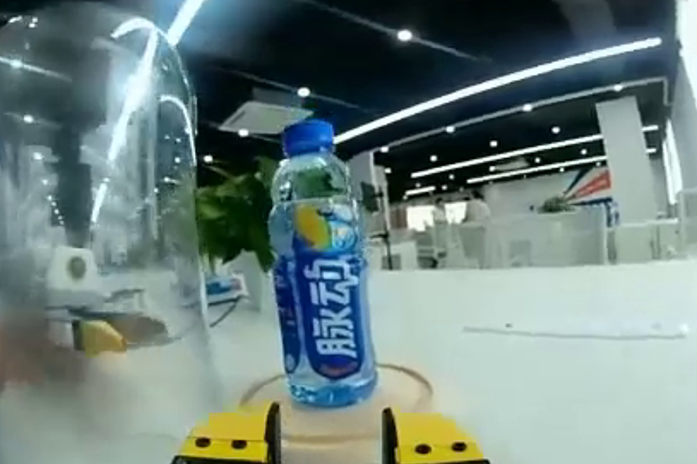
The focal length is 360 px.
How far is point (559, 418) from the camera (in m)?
0.186
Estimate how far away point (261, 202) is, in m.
0.679
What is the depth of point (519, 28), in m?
2.688
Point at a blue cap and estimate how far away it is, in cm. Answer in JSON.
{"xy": [309, 136], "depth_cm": 25.9}
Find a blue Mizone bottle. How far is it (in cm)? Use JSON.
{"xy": [321, 271], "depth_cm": 23.9}
